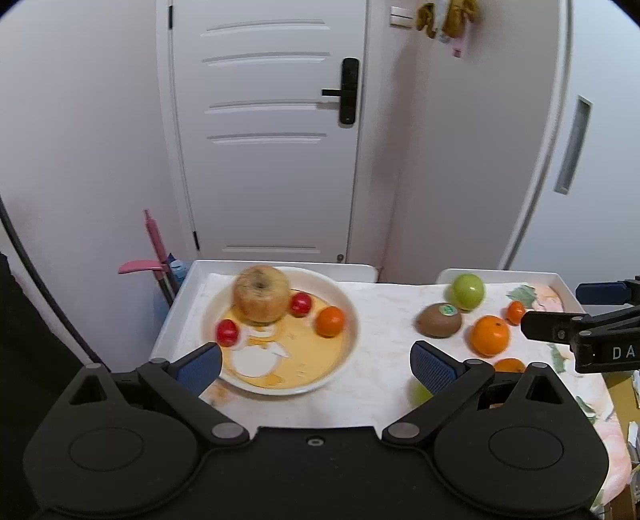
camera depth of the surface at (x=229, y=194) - 127.6 cm.
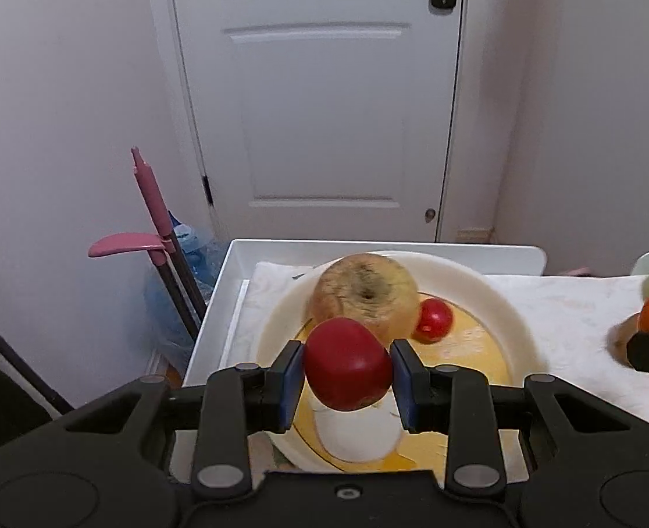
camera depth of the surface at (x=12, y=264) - 60.1 cm.
